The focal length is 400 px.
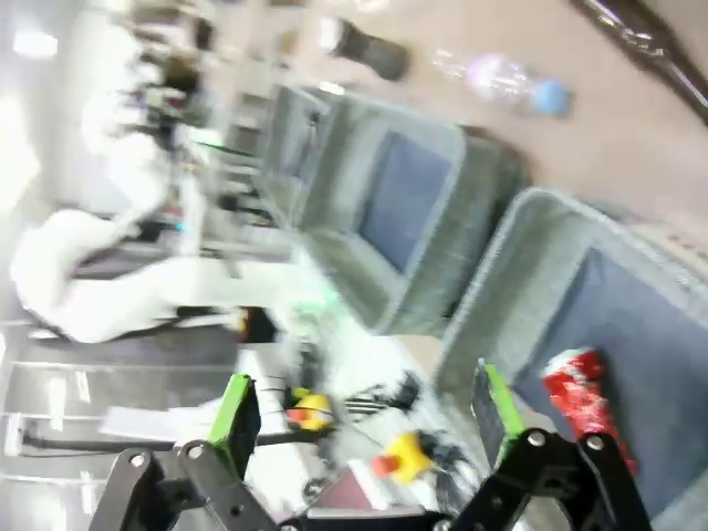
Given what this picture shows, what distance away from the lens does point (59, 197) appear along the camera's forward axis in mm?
4358

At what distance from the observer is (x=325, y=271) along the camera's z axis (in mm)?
496

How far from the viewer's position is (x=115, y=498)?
7.2cm

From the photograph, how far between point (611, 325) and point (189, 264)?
811 millimetres

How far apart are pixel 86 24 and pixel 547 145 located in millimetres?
5838

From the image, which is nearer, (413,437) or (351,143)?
(351,143)

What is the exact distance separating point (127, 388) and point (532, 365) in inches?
132.44

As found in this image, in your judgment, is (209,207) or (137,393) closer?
(209,207)

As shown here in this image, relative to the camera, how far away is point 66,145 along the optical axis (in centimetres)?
416.2

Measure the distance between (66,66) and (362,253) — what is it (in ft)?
18.300

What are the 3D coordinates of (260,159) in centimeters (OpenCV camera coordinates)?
(-20.5, -24.8, 83.3)

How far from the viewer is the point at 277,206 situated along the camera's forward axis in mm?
737

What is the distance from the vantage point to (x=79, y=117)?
4.103m

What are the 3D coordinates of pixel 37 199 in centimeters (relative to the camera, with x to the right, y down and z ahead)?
(-369.9, -86.3, 356.6)

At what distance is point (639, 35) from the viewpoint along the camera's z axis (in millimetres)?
214

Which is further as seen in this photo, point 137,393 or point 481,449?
point 137,393

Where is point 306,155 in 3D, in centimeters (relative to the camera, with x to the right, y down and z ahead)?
(-10.0, -24.7, 81.0)

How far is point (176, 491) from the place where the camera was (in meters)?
0.088

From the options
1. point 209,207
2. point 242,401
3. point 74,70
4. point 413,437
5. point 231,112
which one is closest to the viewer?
point 242,401

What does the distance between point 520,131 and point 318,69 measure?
556 millimetres

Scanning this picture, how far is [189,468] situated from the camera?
0.088m

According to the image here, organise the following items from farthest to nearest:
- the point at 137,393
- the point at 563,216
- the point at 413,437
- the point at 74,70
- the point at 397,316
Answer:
the point at 74,70
the point at 137,393
the point at 413,437
the point at 397,316
the point at 563,216

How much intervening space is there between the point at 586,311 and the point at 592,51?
245 millimetres
